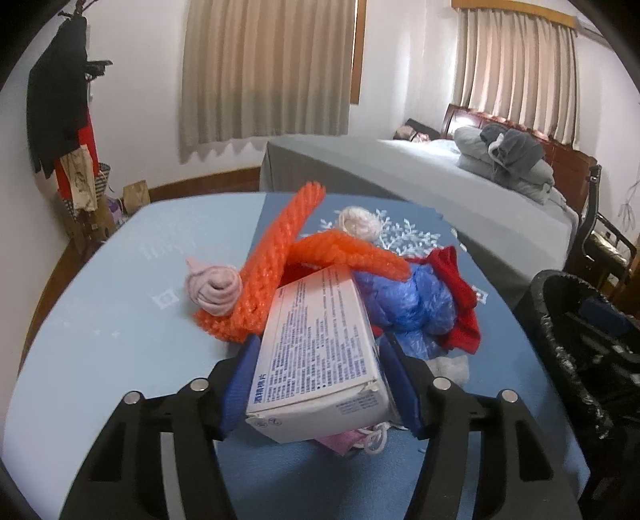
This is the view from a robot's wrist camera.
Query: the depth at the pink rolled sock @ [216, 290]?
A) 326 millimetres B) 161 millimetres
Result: B
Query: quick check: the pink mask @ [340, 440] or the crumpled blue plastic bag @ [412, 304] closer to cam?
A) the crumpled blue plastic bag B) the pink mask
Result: B
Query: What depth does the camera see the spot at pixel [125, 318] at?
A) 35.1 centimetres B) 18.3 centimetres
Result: B
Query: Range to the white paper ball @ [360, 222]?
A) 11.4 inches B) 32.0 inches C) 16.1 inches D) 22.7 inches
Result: A
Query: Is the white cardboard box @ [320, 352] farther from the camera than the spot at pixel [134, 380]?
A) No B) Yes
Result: A
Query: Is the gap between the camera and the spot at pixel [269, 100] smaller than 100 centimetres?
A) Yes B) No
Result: B
